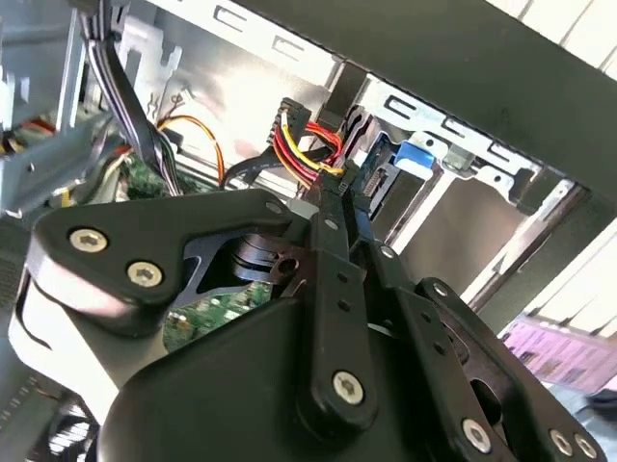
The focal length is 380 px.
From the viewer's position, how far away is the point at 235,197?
0.11m

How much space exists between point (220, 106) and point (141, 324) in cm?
27.5

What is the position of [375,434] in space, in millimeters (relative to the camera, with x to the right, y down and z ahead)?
(12, 36, 66)

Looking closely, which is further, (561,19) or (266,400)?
(561,19)

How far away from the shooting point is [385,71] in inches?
5.32

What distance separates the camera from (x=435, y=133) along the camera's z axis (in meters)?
0.15

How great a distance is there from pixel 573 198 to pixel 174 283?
163 mm

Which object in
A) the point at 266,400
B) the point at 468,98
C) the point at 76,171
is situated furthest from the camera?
the point at 76,171

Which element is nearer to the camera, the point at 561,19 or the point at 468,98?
the point at 468,98

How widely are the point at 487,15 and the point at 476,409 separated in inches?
4.74

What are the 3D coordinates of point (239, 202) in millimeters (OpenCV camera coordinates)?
(-18, -7, 105)

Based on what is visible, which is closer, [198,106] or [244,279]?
[244,279]

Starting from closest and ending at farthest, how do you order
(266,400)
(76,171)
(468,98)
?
(266,400)
(468,98)
(76,171)

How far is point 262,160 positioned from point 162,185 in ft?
0.52

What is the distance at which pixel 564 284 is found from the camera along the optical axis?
388 mm

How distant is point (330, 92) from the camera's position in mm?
147

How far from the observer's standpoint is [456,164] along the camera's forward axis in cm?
17.5

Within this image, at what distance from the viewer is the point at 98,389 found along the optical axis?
0.07 metres

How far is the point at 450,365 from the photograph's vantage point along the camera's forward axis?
0.266ft

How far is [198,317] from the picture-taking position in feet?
1.34

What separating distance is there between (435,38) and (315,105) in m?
0.19

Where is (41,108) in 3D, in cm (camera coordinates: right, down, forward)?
(-18.4, -8.4, 26.2)

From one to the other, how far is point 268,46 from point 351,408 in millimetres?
121
